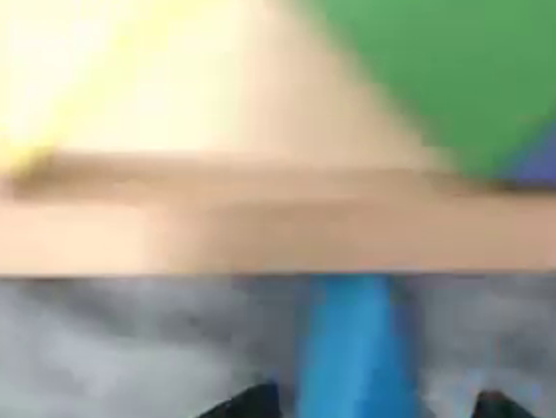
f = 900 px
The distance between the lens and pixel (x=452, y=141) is 9.9 cm.
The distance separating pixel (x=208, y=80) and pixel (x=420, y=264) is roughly 3.3 cm.
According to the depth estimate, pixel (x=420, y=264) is 10.7 cm from the camera.
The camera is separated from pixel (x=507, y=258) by 10.6 cm.
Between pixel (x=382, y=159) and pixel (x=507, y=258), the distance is 1.9 cm.
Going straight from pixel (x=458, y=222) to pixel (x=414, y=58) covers 2.1 cm.
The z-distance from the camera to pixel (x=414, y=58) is 9.5 cm.
